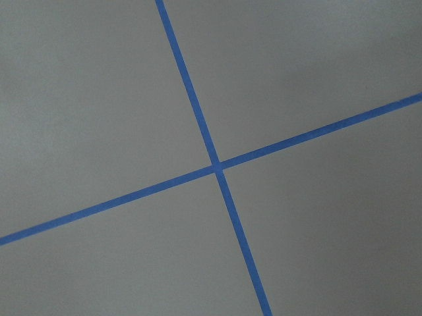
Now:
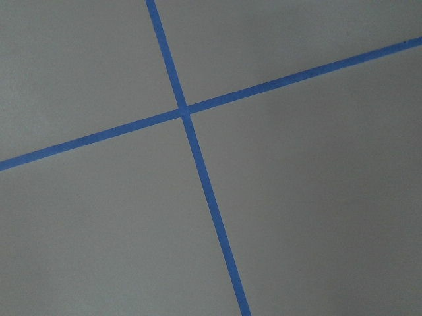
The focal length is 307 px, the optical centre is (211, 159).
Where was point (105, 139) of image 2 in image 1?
[146, 196]
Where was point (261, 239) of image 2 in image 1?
[295, 286]
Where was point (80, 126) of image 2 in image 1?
[125, 184]
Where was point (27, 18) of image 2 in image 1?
[76, 90]
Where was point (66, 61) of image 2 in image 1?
[110, 127]
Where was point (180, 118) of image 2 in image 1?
[213, 174]
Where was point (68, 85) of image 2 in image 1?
[113, 148]
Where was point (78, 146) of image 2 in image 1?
[123, 202]
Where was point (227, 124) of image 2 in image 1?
[257, 178]
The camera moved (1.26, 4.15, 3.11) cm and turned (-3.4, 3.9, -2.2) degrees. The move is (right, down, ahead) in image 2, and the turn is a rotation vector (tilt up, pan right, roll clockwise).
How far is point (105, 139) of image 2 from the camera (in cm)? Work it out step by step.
Match in image 1: (146, 196)
Lens distortion: small
Without the rotation = (146, 196) rotated by (3.4, -3.9, 2.2) degrees = (123, 175)
Parallax in y = 175 - 139 = 36 px
Pixels from centre = 175 - 159 = 16 px
Depth = (focal length · move down - pixels from centre · move ahead) / parallax = (307 · 4.15 - 16 · 3.11) / 36 = (1274.05 - 49.76) / 36 = 1224.29 / 36 = 34.0 cm
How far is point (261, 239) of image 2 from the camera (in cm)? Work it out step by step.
Match in image 1: (295, 286)
Lens distortion: small
Without the rotation = (295, 286) rotated by (3.4, -3.9, 2.2) degrees = (267, 266)
Parallax in y = 266 - 239 = 27 px
Pixels from centre = 266 - 159 = 107 px
Depth = (focal length · move down - pixels from centre · move ahead) / parallax = (307 · 4.15 - 107 · 3.11) / 27 = (1274.05 - 332.77) / 27 = 941.28 / 27 = 34.9 cm
